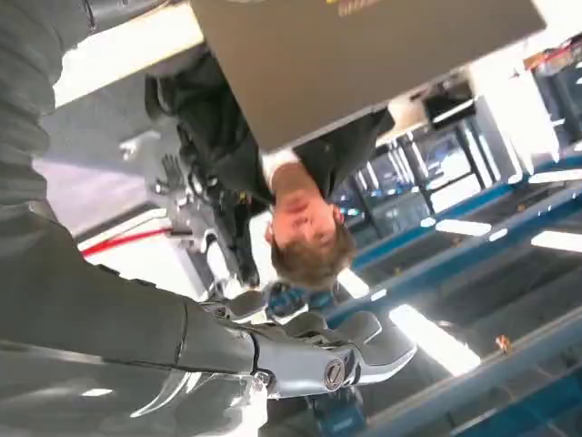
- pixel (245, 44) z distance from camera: 1.4 feet.
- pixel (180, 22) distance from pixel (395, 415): 7.9 feet.
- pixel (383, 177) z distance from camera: 18.6 feet.
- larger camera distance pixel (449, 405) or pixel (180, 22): Pixel (449, 405).
